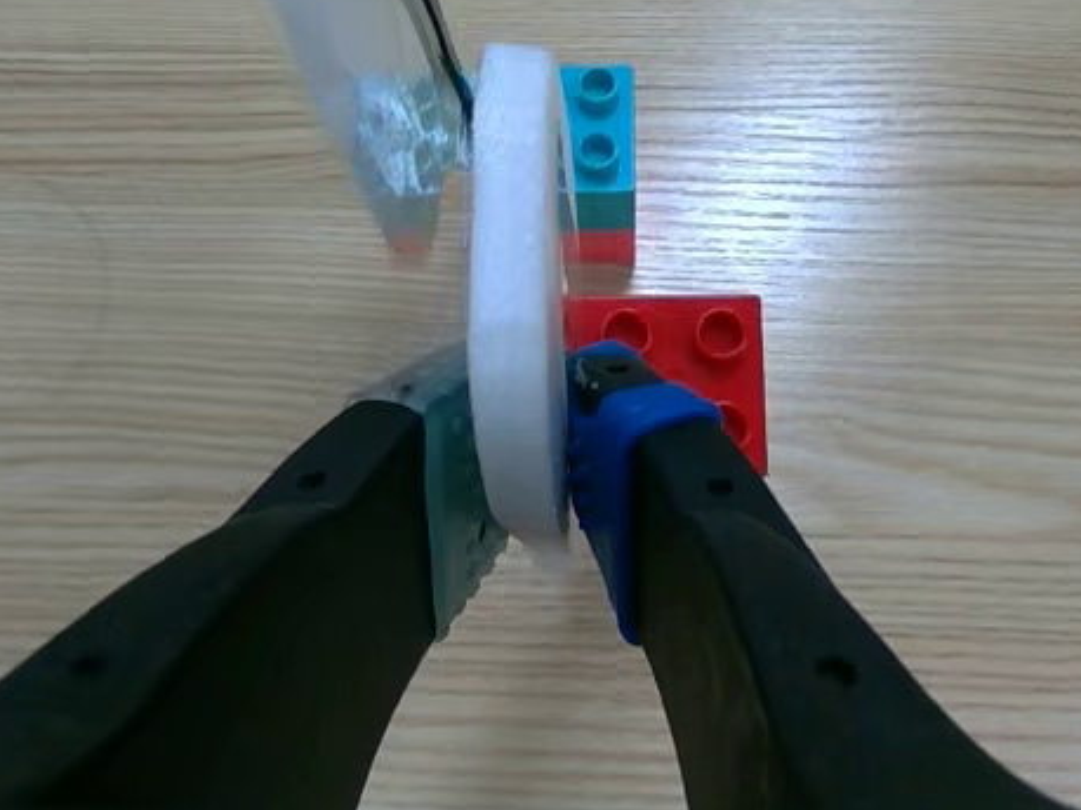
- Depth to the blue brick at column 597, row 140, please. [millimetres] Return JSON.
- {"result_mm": 203}
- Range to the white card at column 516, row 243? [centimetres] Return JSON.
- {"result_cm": 9.5}
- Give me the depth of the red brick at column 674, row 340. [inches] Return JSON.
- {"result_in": 6.4}
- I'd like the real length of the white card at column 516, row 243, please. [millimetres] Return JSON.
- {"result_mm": 55}
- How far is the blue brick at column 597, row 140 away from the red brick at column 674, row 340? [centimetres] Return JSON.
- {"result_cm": 6.3}
